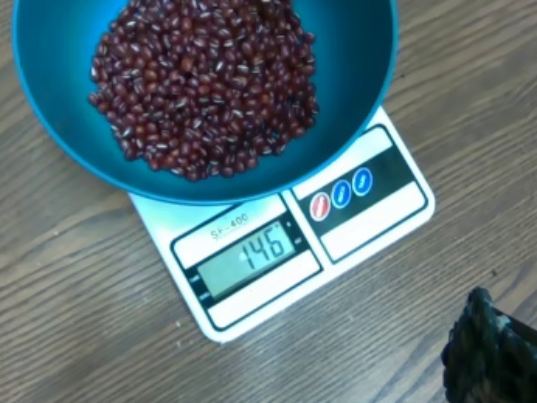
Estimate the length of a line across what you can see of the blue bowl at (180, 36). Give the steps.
Physical span ≈ 16.7 cm
Opposite edges: (13, 36), (396, 36)
Span in the image = 396 - 13 = 383 px
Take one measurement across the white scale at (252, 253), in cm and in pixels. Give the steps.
Physical span ≈ 15.2 cm
Opposite edges: (171, 272), (407, 150)
Span in the image = sqrt((407 - 171)^2 + (272 - 150)^2) = 266 px
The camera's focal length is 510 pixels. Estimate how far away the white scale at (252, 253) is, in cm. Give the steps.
Depth = focal length * physical span / span in the image = 510 * 15.2 / 266 = 29.1 cm
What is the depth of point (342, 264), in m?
0.280
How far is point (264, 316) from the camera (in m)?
0.273
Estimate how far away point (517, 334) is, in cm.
7.9
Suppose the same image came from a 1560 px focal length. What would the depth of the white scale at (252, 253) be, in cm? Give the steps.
Depth = focal length * physical span / span in the image = 1560 * 15.2 / 266 = 89.1 cm
